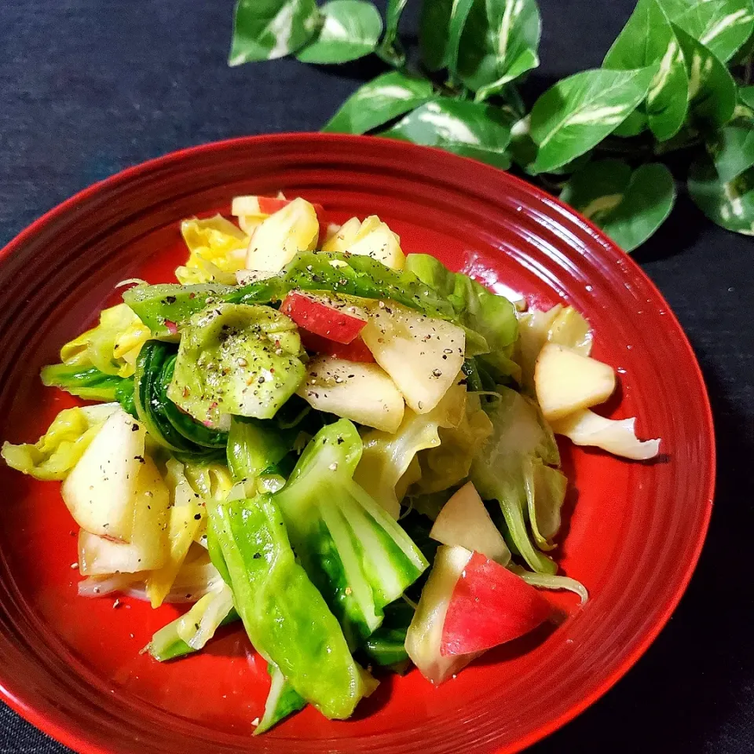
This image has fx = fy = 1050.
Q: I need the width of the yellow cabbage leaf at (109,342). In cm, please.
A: Close to 2 cm.
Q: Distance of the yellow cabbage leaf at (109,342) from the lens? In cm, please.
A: It's roughly 32 cm from the lens.
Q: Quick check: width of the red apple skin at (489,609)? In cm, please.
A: 2 cm
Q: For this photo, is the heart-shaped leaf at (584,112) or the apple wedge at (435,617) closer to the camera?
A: I'd say the apple wedge.
